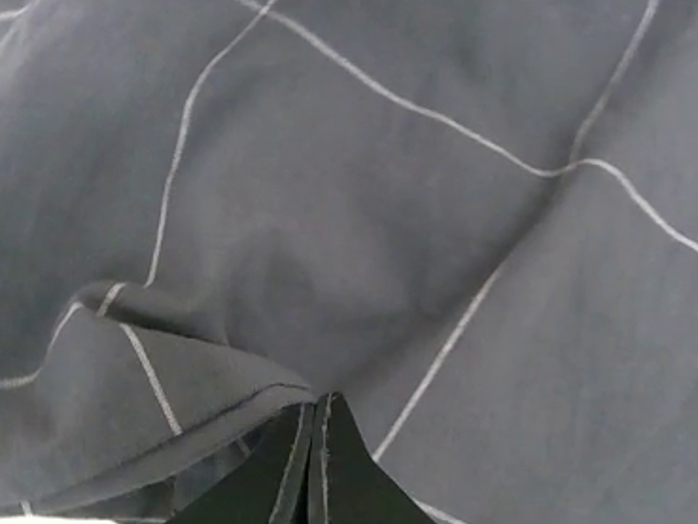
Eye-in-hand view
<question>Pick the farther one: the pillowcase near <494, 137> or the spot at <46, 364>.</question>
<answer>pillowcase near <494, 137></answer>
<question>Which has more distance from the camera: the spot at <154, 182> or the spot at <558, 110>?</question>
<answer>spot at <558, 110></answer>
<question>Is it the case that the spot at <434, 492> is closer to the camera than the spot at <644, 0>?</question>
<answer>yes</answer>
